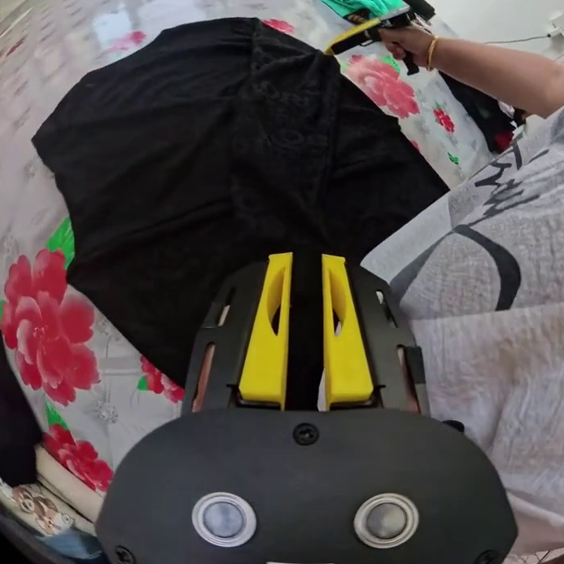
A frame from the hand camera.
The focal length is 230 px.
How much depth separates the black sweater at pixel (227, 135) from the spot at (490, 139)? Give it in cm. Answer in JSON.
Answer:
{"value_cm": 17}
need distance the spot at (285, 216) to the black sweater at pixel (227, 135)
Give it in cm. Answer in JSON.
Answer:
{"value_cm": 13}
Compare the depth of the spot at (285, 216) and the spot at (378, 129). Which is farther? Answer in JSON.
Answer:
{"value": "spot at (378, 129)"}
Find the depth of the spot at (136, 295). Give it in cm. Answer in JSON.
Answer:
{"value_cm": 22}
